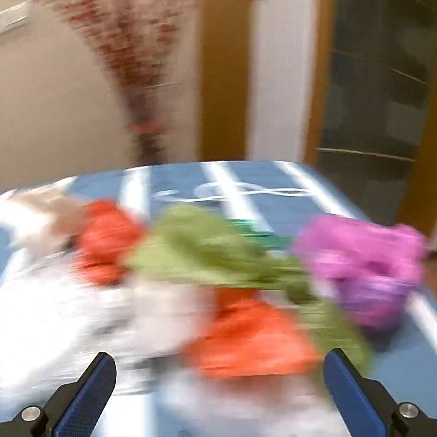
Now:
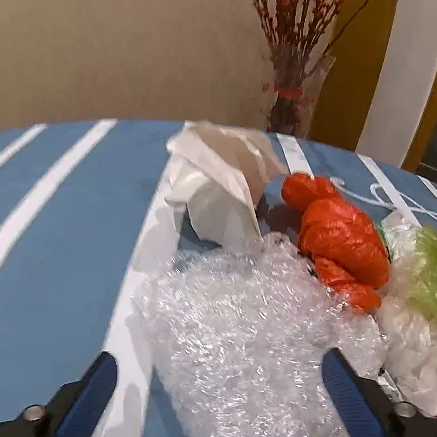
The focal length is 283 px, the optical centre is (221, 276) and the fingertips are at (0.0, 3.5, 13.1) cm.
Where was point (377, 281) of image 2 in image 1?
[122, 262]
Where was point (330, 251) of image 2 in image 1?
[86, 249]
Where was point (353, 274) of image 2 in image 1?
[102, 262]
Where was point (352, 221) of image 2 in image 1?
[104, 228]
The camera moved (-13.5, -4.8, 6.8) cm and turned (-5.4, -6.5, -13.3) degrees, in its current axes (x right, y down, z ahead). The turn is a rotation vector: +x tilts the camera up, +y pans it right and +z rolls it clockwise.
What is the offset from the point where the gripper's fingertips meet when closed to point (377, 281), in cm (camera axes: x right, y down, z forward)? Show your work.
Same point in image 1: (122, 262)
Lens distortion: too large to triangulate
Depth by eye ~ 14.5 cm
Right of the camera ~ 9.0 cm
Down from the camera ~ 0.3 cm
From the fingertips = (right, down, depth) - fingertips = (9.0, 0.3, 14.5) - (0.0, 3.5, 13.1) = (9.0, -3.2, 1.4) cm
Between the fingers? no
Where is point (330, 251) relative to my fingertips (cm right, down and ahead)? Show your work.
Same point in image 1: (86, 249)
Lens distortion: too large to triangulate
Depth by eye ~ 14.7 cm
Right of the camera ~ 6.0 cm
Down from the camera ~ -1.4 cm
From the fingertips = (right, down, depth) - fingertips = (6.0, -1.4, 14.7) - (0.0, 3.5, 13.1) = (6.0, -4.9, 1.6) cm
Between the fingers? no
